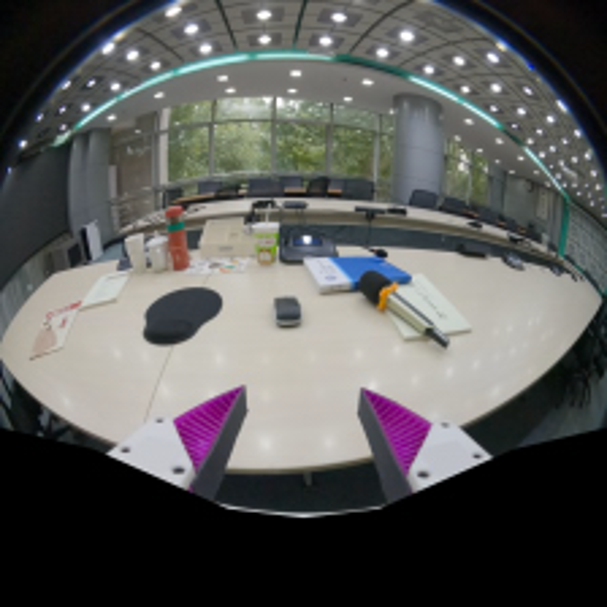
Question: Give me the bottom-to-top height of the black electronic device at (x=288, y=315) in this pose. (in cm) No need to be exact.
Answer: 3 centimetres

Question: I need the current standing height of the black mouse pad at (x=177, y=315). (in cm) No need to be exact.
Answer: 2 centimetres

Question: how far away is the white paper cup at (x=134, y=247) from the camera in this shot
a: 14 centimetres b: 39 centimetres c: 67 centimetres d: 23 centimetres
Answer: c

